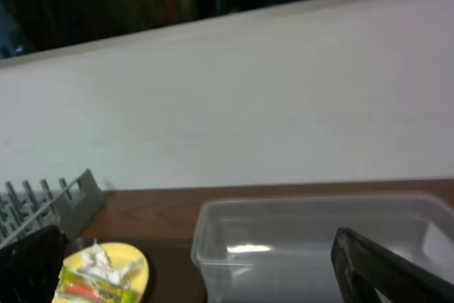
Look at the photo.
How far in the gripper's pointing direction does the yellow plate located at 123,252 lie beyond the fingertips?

Around 0.290 meters.

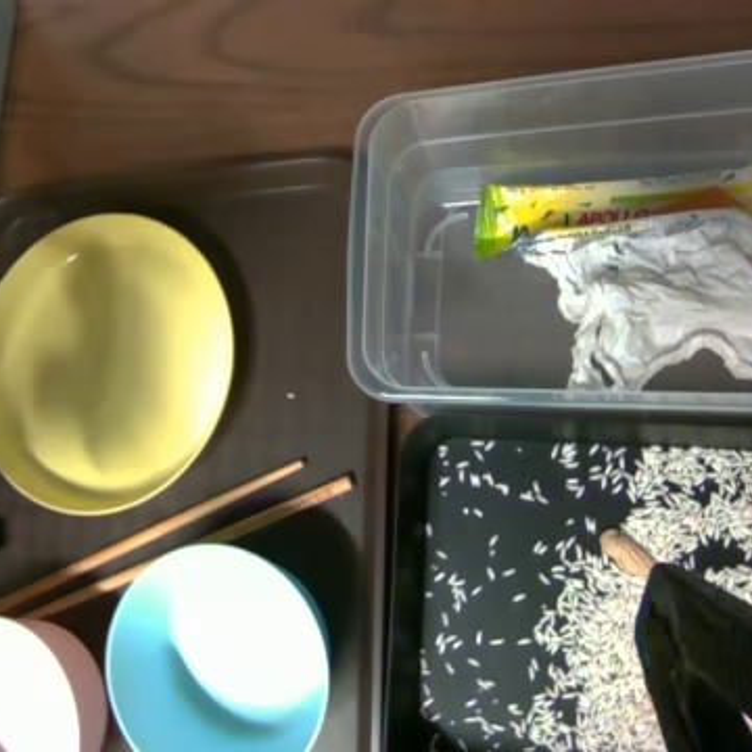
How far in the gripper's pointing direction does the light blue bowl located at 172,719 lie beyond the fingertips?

Around 0.177 meters.

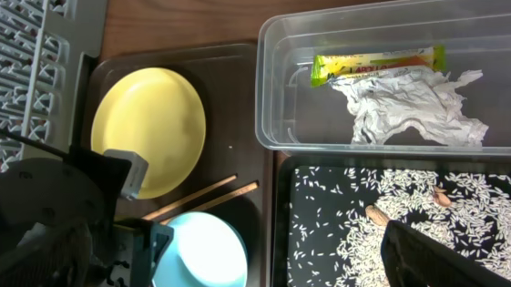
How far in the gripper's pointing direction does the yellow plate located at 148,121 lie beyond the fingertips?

Around 0.330 meters.

